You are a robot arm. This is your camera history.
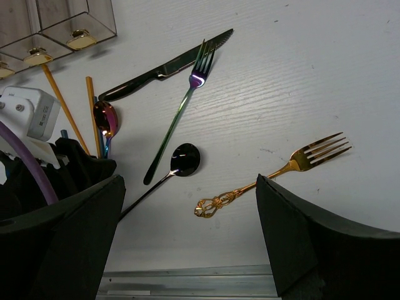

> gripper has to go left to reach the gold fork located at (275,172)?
no
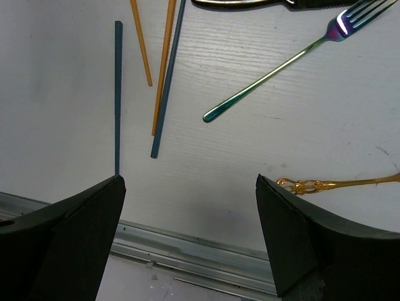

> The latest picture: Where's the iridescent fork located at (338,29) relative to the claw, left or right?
The lateral correction needed for the iridescent fork located at (338,29) is to the right.
